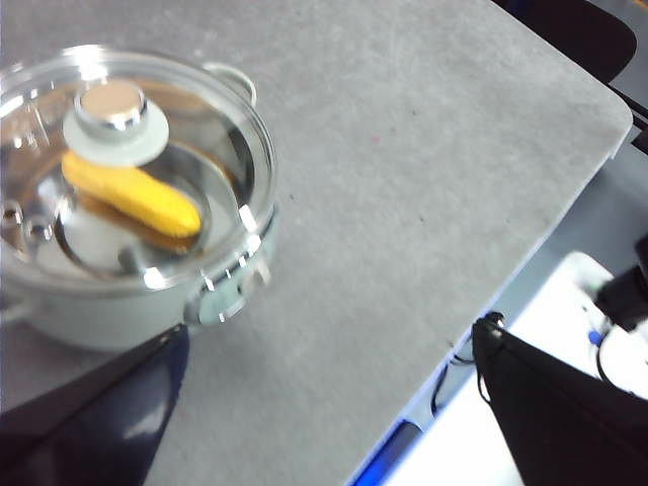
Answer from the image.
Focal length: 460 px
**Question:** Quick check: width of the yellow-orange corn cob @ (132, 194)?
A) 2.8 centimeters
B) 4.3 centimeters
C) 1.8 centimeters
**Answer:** B

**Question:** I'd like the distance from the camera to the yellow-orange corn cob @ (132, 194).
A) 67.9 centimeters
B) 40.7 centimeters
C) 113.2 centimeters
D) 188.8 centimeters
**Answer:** B

